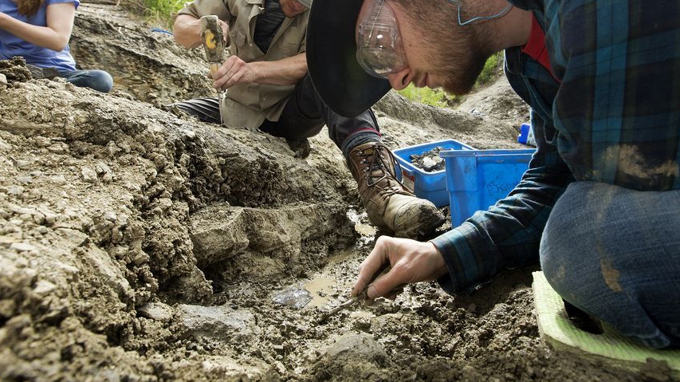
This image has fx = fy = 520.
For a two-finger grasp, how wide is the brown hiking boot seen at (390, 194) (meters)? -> 0.096 m
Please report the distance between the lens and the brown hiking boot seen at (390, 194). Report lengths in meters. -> 1.142 m
